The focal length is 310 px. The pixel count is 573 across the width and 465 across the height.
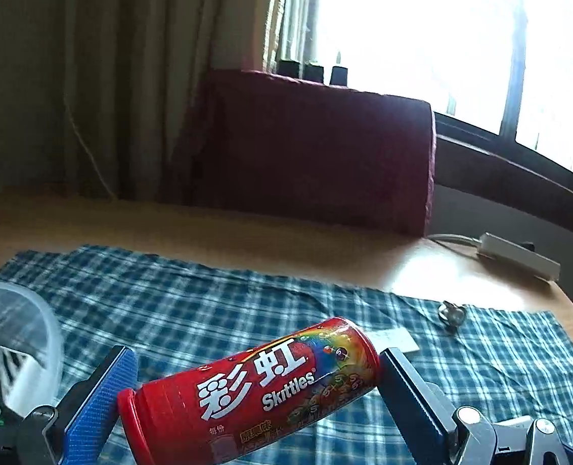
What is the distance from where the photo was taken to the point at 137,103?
0.585 meters

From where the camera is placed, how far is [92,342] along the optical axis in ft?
0.690

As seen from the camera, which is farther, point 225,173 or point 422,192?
point 225,173

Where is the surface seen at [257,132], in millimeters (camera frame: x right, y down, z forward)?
(-49, -177, 529)

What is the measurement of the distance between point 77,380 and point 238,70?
0.552 meters

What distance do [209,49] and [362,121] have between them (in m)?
0.327

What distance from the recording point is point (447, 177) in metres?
0.665

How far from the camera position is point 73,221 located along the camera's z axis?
0.397 metres

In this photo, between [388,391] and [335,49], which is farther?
[335,49]

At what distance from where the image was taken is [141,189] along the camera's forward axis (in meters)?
0.663

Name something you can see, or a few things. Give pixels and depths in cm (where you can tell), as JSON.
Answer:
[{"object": "plaid cloth", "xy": [265, 302], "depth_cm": 29.7}, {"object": "clear plastic bowl", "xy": [47, 323]}, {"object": "maroon-covered block", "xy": [305, 146], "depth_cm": 51.9}]

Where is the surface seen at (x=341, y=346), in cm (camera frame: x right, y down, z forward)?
(1.9, 3.9, 10.1)

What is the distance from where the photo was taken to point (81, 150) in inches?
23.59

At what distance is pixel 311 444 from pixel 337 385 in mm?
113

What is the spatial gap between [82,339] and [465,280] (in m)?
0.477

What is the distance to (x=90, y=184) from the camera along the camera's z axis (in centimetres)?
63.1

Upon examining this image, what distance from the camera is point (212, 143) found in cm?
54.7

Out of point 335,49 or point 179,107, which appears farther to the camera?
point 335,49
